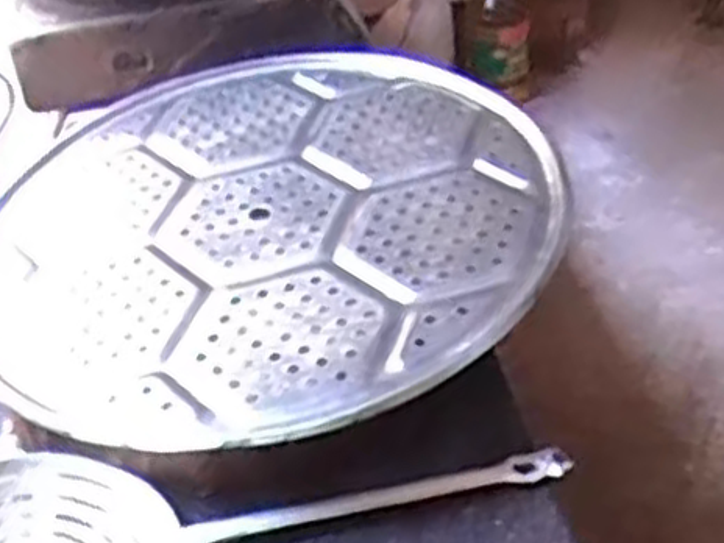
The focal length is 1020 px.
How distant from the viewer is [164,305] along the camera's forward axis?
68.0 centimetres

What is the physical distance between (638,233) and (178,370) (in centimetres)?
150.4

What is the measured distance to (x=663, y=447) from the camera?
1.571m

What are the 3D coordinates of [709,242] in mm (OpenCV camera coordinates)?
(657, -55, 1926)

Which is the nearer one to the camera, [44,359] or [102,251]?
[44,359]

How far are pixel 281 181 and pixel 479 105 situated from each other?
0.170 m

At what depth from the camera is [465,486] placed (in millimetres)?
647

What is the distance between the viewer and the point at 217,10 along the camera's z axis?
103.8 centimetres

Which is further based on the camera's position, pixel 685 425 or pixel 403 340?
pixel 685 425

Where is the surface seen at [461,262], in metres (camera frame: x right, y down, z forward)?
(0.065, -0.006, 0.672)

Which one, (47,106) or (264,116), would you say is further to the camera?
(47,106)

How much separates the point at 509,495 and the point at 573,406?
3.305 ft

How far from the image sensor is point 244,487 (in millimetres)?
660

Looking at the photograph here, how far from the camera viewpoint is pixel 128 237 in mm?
735

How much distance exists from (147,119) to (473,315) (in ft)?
1.198

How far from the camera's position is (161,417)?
601mm

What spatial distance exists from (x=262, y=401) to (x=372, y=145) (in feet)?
0.861

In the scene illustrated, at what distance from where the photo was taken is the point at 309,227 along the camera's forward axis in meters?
0.723

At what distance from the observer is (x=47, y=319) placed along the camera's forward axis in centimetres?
67.7

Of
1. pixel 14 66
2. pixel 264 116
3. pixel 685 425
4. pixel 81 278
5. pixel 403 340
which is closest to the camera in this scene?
pixel 403 340

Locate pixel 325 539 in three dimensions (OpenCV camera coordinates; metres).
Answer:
(-0.022, 0.163, 0.623)

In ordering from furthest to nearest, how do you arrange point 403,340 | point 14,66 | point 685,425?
point 685,425 > point 14,66 > point 403,340

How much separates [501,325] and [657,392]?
3.667 feet
